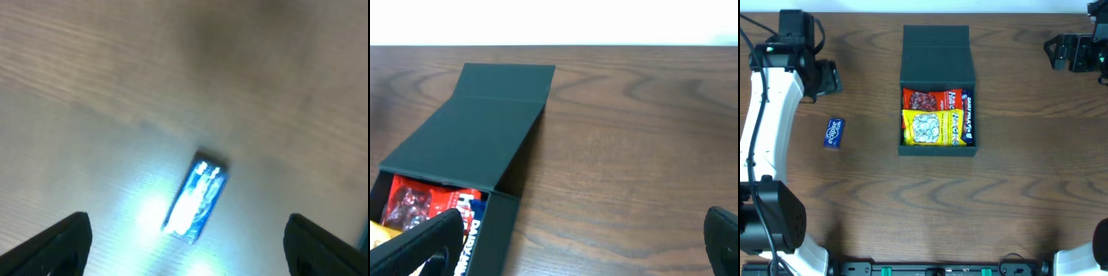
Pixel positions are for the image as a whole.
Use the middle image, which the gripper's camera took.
How far should the hand move laterally to line up with the red packet seen at <410, 203>? Measure in centimeters. Count left as positive. +24.9
Teleop check — nudging the hand 50 cm forward, would it still be short of the red packet seen at <410, 203>? no
